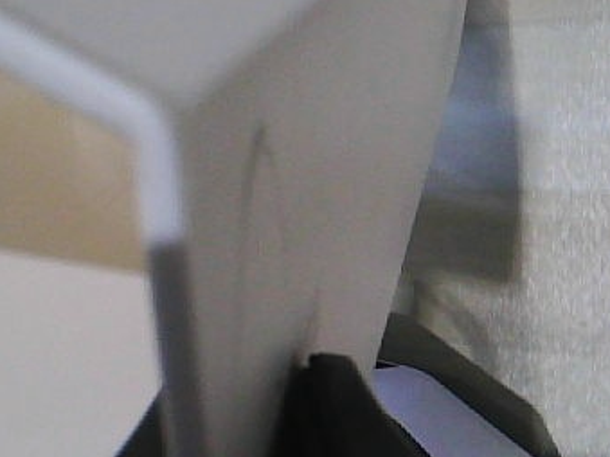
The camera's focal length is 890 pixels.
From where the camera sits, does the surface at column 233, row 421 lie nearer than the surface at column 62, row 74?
No

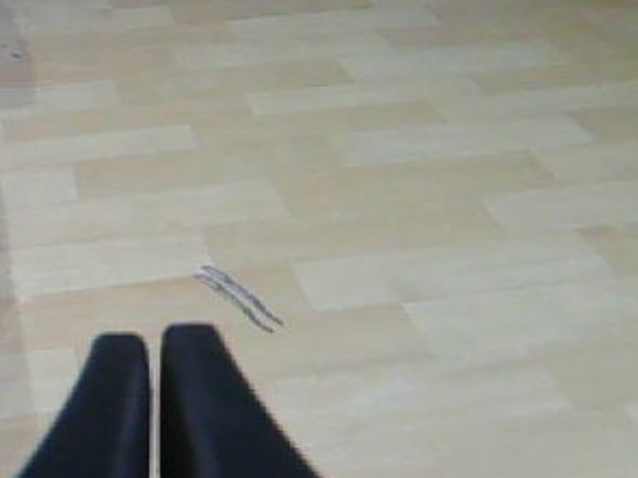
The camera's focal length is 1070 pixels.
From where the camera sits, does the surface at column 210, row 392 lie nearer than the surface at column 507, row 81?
Yes

